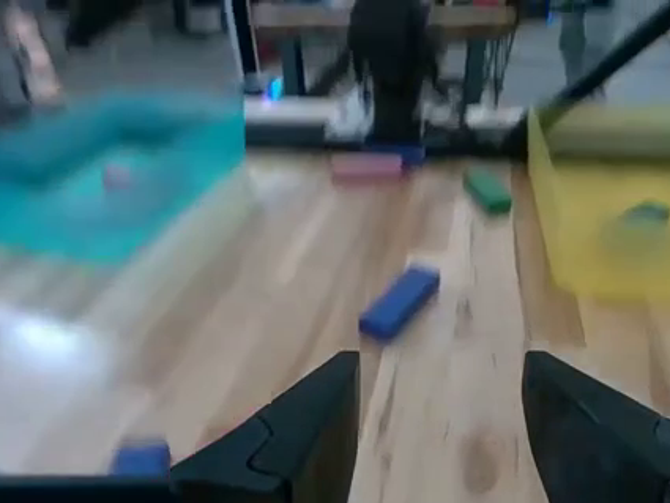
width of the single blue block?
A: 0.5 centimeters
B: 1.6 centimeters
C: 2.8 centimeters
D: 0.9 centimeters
C
